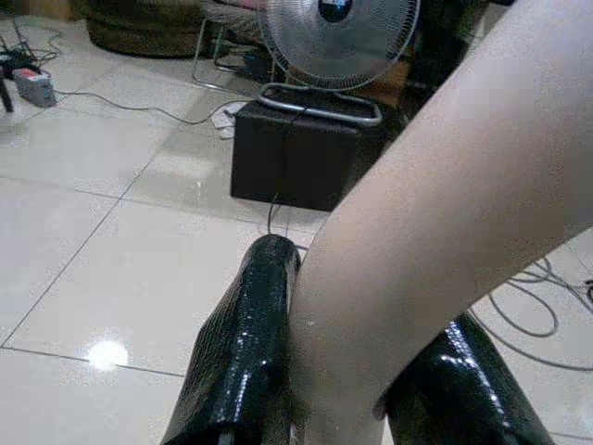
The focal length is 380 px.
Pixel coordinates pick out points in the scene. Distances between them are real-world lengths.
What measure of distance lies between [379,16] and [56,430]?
1102 mm

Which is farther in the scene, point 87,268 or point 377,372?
point 87,268

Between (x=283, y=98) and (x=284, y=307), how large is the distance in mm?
1097

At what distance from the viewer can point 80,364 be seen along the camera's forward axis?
71.3 centimetres

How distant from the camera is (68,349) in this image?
73.1 centimetres

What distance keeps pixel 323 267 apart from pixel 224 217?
1044 mm

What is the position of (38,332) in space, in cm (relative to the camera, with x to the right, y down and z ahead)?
(-51.5, 22.7, 74.8)

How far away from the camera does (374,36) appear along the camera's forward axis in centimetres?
96.6

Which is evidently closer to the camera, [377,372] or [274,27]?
[377,372]

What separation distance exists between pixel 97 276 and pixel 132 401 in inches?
12.33

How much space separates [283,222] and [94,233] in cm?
50.3

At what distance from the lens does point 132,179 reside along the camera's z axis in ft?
3.77

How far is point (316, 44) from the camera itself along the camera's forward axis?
98.7 cm

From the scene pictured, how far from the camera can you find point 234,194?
116.4 cm

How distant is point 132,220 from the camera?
101.3 centimetres

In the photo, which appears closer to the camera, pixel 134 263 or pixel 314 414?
pixel 314 414

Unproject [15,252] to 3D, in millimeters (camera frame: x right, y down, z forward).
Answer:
(-657, 80, 876)

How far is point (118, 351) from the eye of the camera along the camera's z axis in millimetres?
745

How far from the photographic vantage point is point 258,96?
1088 mm

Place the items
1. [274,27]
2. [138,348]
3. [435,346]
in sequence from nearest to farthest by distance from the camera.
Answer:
[435,346] → [138,348] → [274,27]

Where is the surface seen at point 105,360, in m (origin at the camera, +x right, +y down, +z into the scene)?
(-0.372, 0.276, 0.728)

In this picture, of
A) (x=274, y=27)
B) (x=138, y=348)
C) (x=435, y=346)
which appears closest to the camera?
(x=435, y=346)

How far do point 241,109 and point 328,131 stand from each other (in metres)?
0.25
